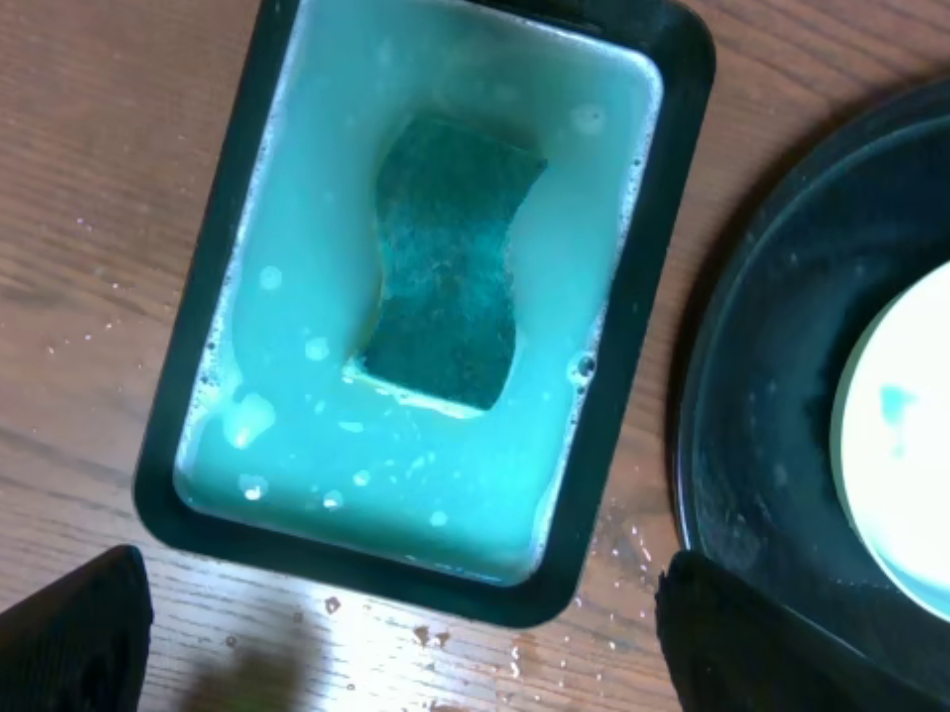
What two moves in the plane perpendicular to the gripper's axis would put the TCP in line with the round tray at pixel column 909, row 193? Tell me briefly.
Just 24.2 cm to the right and 0.8 cm up.

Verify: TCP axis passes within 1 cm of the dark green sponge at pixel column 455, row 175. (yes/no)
no

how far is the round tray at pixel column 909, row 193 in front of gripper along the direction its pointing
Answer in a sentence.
That'd be 23.8 cm.

